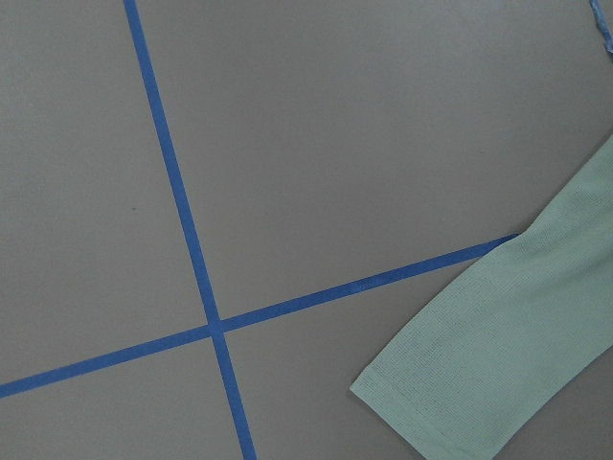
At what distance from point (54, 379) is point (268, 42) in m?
0.329

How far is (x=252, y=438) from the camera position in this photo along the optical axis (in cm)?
35.2

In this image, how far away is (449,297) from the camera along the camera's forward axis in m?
0.365

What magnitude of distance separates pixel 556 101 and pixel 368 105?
0.547 ft

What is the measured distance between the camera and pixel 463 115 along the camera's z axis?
386mm

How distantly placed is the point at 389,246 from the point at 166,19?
27.5 cm

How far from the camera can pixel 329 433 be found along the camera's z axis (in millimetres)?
355

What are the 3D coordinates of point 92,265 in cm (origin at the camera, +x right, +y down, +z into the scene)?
(-17.5, 2.7, 36.3)

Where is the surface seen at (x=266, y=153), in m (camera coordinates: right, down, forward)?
(-0.034, -0.067, 0.377)

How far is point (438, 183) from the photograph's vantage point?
37.9 centimetres

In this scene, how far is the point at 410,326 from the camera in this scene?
362 mm

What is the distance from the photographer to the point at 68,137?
1.226ft

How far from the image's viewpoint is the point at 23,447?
34.6 centimetres

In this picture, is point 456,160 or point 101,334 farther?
point 456,160

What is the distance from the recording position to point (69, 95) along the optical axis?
1.239ft

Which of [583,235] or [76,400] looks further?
[583,235]

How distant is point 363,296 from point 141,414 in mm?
200

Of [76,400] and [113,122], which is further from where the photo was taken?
[113,122]

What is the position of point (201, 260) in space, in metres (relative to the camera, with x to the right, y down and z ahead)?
(-0.087, 0.023, 0.366)

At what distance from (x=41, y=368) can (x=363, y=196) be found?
0.294 meters

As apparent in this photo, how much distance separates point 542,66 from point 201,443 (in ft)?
1.410
